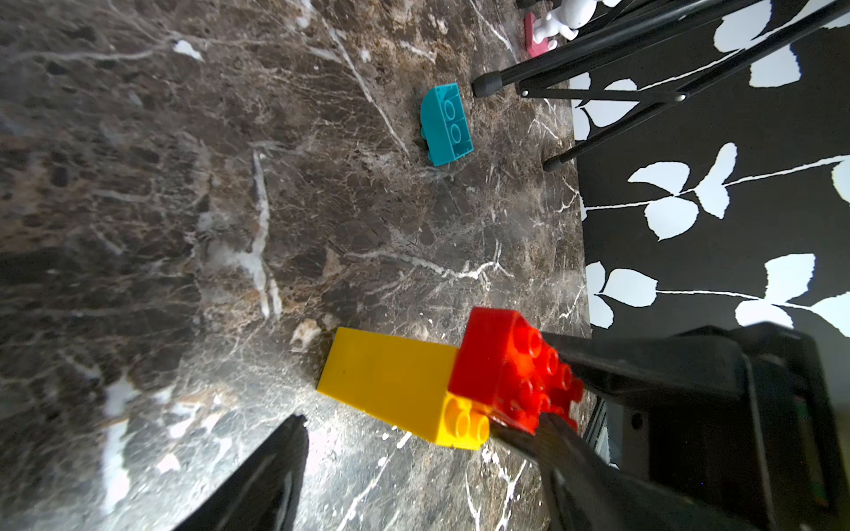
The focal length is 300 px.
- Is the tall yellow lego brick at (388, 375) located at the right of the gripper, in this picture? Reply YES or NO.
- NO
- How far ahead of the fingertips is the tall yellow lego brick at (388, 375), measured along the gripper's pointing direction in inches?
- 1.1 in
